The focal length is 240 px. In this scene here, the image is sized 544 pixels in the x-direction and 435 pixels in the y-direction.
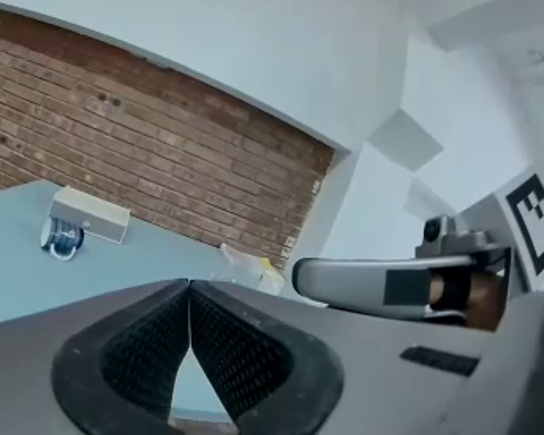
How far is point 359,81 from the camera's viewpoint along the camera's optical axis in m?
1.054

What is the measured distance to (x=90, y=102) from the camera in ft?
2.281

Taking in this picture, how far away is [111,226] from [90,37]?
0.838 m

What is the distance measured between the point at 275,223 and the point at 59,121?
1.105 meters

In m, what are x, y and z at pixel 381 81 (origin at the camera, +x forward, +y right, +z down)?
(1.107, 0.591, -0.635)

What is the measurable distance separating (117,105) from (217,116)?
1.435 ft

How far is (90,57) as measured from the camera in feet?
2.093

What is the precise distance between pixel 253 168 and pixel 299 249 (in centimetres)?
46.0

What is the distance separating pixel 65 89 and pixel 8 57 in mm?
361

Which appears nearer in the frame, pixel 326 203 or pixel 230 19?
pixel 230 19

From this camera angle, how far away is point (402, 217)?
1293mm

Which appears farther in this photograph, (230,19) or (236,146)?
(236,146)

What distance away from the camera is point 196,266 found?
2.591ft

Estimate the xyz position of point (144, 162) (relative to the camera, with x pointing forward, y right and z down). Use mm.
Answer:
(865, -516, -221)

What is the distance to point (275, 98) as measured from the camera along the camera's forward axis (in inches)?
35.64

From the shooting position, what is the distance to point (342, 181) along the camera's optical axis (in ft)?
3.745

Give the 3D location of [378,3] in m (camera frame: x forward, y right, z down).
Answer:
(1.003, 0.672, -1.058)

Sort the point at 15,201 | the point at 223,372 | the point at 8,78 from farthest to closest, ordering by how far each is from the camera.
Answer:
the point at 8,78
the point at 15,201
the point at 223,372

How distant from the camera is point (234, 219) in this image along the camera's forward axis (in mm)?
1103

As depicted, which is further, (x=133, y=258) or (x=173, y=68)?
(x=173, y=68)

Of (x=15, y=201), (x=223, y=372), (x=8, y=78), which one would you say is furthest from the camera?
(x=8, y=78)

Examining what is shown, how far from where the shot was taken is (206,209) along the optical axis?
103.4cm

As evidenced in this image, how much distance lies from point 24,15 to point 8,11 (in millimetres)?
159
